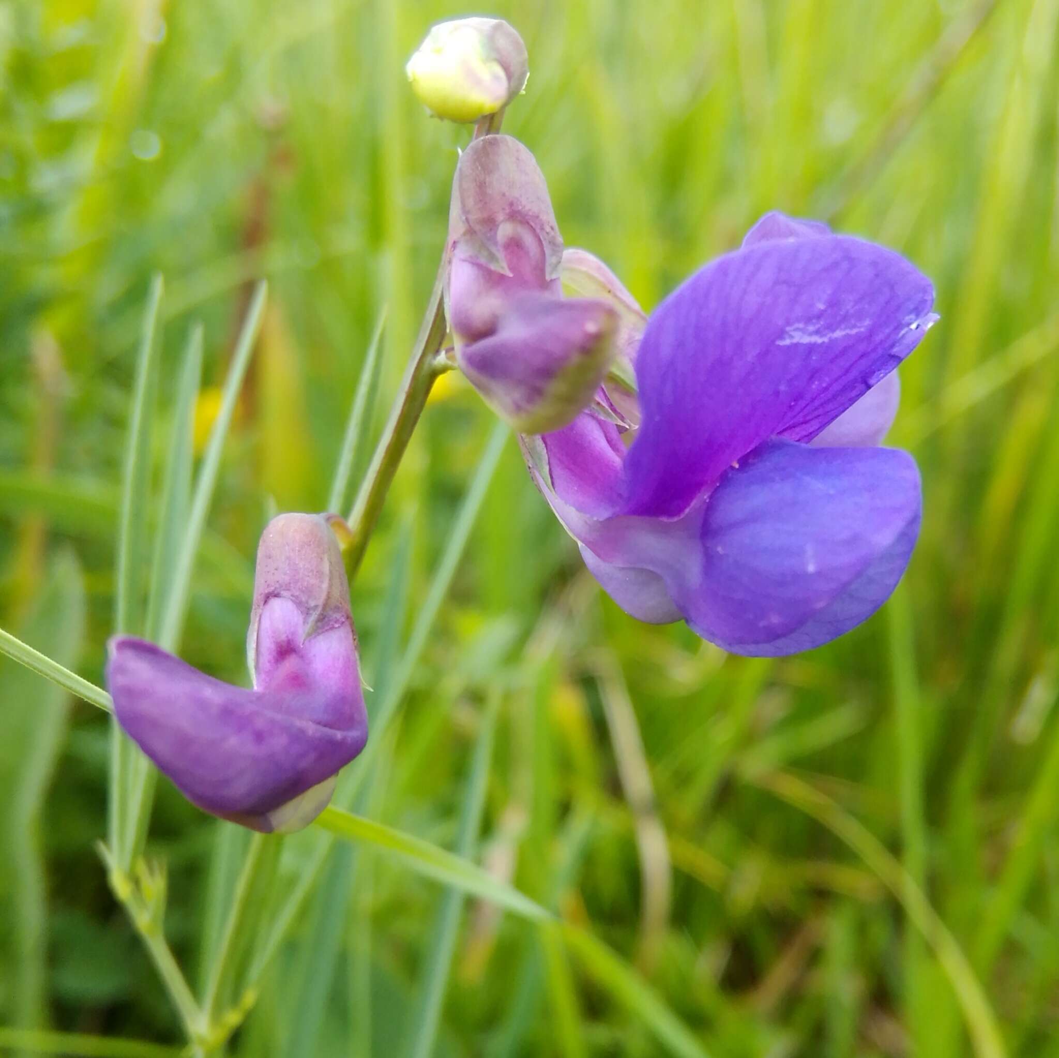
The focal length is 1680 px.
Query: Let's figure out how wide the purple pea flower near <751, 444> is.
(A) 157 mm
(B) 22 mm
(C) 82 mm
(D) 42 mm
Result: B
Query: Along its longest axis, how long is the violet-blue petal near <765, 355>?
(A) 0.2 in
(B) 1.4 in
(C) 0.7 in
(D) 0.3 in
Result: C
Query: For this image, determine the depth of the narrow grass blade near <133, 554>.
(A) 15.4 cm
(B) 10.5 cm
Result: B
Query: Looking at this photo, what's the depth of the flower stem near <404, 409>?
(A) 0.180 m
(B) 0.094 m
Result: B
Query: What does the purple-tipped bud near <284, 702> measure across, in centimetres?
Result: 1.4 cm.
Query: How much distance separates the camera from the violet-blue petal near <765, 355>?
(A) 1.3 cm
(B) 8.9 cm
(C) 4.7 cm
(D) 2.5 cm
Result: B
